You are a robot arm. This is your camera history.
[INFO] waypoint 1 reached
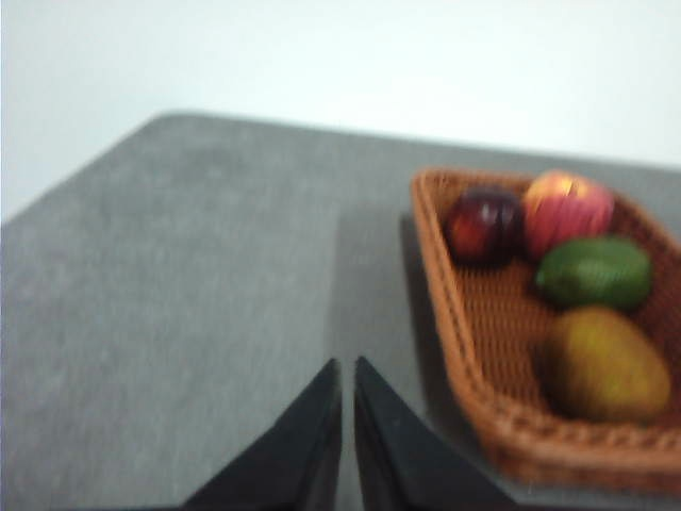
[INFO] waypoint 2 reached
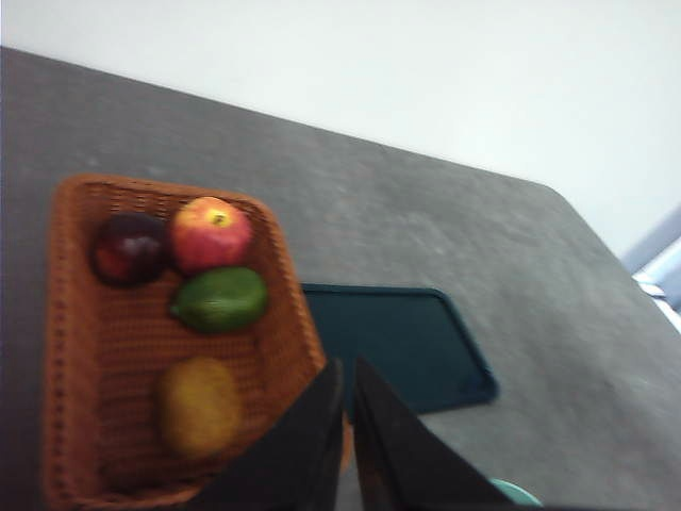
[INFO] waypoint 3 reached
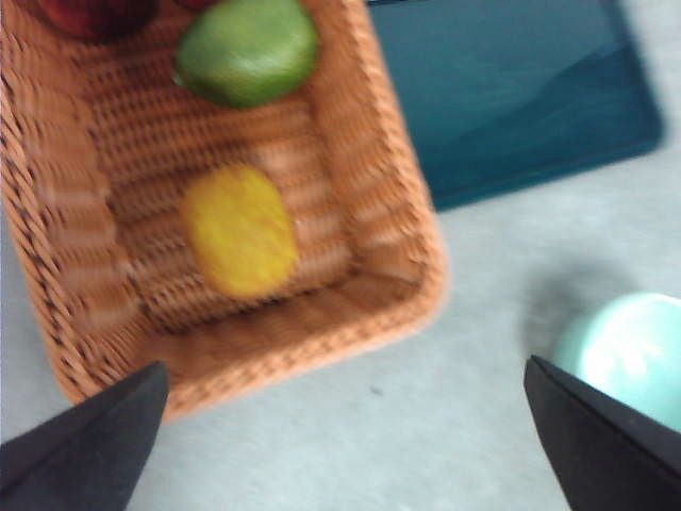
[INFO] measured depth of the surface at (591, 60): 15.2 in
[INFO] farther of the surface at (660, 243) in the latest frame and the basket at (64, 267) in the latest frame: the surface at (660, 243) in the latest frame
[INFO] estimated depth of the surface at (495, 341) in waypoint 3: 13.1 in
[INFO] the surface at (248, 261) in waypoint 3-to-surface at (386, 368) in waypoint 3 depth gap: 2.7 in
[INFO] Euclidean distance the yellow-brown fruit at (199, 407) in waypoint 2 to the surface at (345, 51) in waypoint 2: 23.1 in
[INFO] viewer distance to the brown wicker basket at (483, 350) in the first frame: 12.1 in
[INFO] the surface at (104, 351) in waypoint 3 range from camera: 9.0 in
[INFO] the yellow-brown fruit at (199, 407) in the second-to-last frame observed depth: 12.9 in
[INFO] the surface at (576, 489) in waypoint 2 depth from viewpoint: 20.7 in
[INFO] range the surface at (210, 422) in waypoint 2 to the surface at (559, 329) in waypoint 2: 23.1 in
